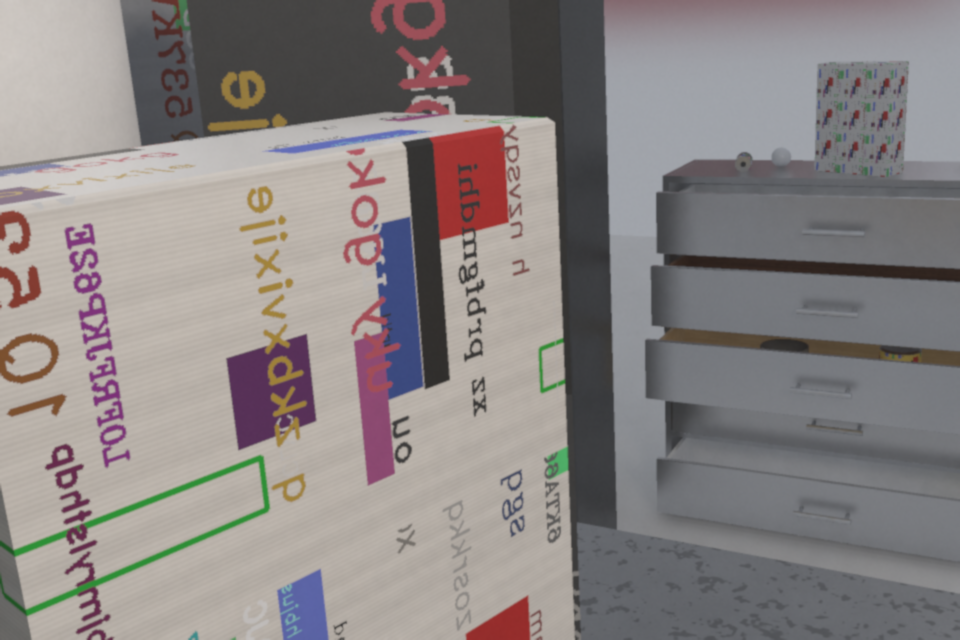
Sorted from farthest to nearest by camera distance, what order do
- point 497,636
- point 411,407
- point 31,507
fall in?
point 497,636 > point 411,407 > point 31,507

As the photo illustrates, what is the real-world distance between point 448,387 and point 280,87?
8.2 cm

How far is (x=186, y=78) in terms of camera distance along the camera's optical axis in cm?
30.7

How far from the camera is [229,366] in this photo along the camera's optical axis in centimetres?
12.4

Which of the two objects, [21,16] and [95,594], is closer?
[95,594]

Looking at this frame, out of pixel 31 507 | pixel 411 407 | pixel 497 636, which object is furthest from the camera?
pixel 497 636

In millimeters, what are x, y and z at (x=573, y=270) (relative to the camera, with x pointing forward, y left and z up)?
(1854, -164, 87)

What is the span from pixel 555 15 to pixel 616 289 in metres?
3.902

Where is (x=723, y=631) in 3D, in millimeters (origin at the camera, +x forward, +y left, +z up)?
(313, -72, -92)

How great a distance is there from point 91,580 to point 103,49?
9.1 cm

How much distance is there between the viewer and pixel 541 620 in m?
0.175

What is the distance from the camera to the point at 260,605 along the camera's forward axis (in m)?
0.133

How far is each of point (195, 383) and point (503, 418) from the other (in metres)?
0.054

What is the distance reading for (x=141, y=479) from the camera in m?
0.118

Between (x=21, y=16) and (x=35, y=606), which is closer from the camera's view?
(x=35, y=606)

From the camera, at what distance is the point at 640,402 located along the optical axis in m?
2.905

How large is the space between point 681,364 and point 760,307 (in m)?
0.186

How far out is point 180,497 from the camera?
4.80 inches

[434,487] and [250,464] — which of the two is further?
[434,487]

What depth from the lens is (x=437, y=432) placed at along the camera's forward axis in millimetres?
151

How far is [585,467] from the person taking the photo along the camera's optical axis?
1.980 metres

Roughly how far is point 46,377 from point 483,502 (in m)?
0.072

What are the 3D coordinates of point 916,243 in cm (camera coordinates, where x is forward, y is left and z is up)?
(187.5, -77.3, 13.5)
